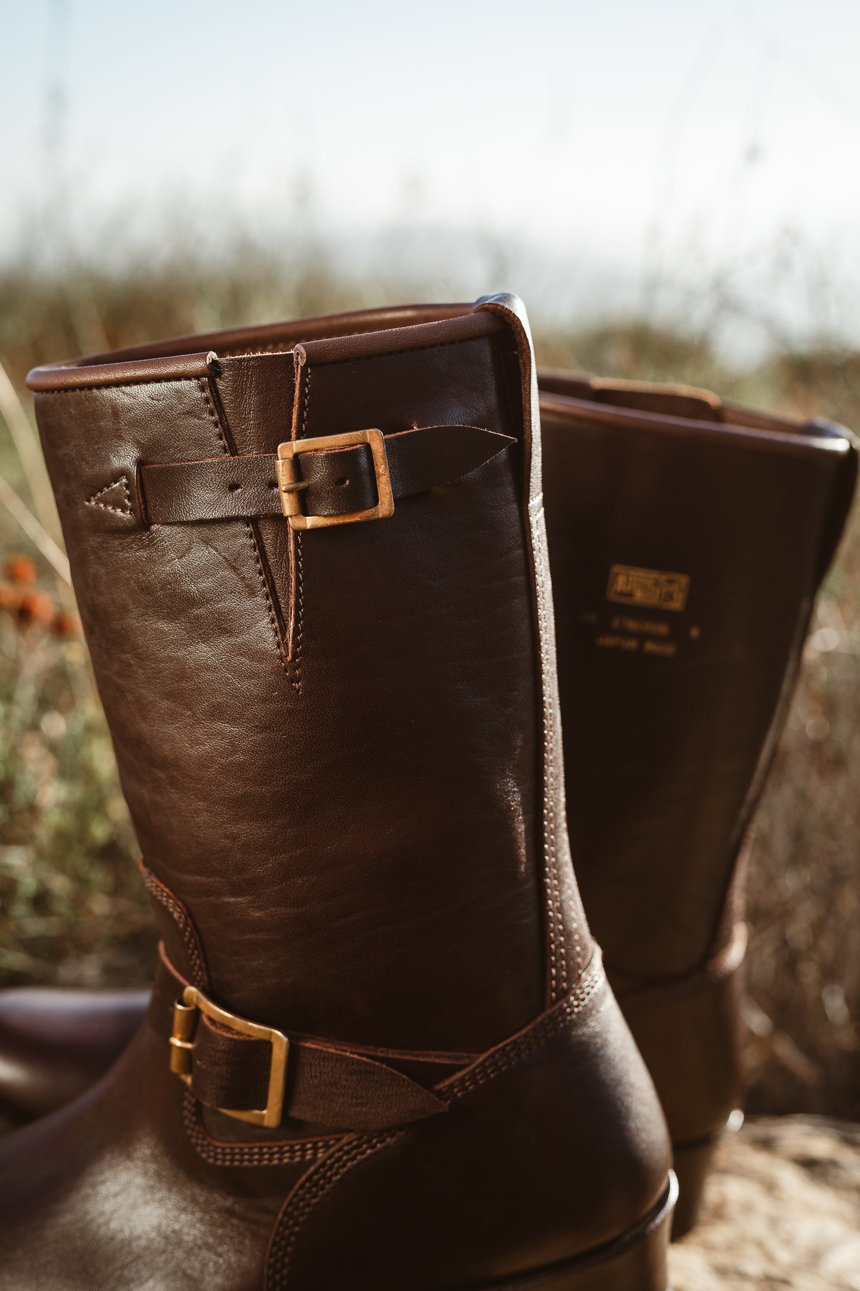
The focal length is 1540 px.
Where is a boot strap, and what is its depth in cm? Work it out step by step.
Pixel: (328, 1067)
Endpoints: (173, 1062), (564, 1028)
Span in pixels = sqrt((564 - 173)^2 + (1062 - 1028)^2) = 392 px
True span: about 10.7 cm
Depth = focal length * true span / span in pixels = 1540 * 10.7 / 392 = 42.0 cm
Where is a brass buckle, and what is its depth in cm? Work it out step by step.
Pixel: (233, 1024)
Endpoints: (175, 1003), (282, 1100)
Span in pixels = sqrt((282 - 175)^2 + (1100 - 1003)^2) = 144 px
True span: about 4.0 cm
Depth = focal length * true span / span in pixels = 1540 * 4.0 / 144 = 42.8 cm
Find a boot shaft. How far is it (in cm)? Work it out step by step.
Pixel: (329, 676)
Endpoints: (246, 336), (427, 1049)
Span in pixels = sqrt((427 - 246)^2 + (1049 - 336)^2) = 736 px
True span: about 19.3 cm
Depth = focal length * true span / span in pixels = 1540 * 19.3 / 736 = 40.4 cm
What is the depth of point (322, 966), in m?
0.415
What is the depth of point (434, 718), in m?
0.404
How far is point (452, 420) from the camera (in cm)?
39.5
